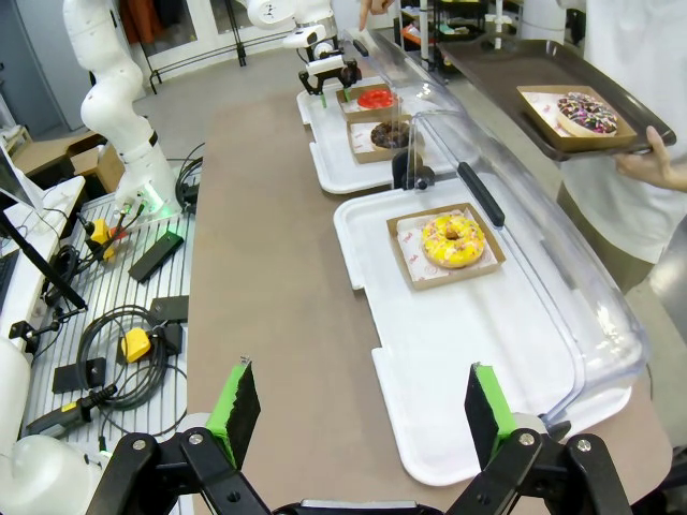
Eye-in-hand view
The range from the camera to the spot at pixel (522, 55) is 0.593m.
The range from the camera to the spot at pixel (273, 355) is 0.513m.
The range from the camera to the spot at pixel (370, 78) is 0.968m.
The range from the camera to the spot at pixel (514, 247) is 0.334m.
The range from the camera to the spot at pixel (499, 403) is 0.107m.
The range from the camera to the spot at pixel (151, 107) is 3.135m.
